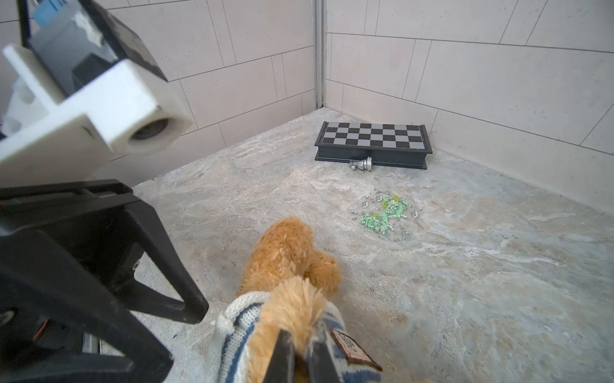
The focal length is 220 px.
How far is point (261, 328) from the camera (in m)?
0.096
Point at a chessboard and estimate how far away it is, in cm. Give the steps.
Pixel: (397, 145)
Edge pixels: (315, 142), (430, 147)
Size in the image = sqrt((430 - 315)^2 + (147 - 142)^2) = 115 px
Actual size ≈ 24.8 cm
Distance = focal length * actual size / size in the image = 220 * 24.8 / 115 = 47.4 cm
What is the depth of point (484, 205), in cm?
38.4
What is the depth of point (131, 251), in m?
0.135
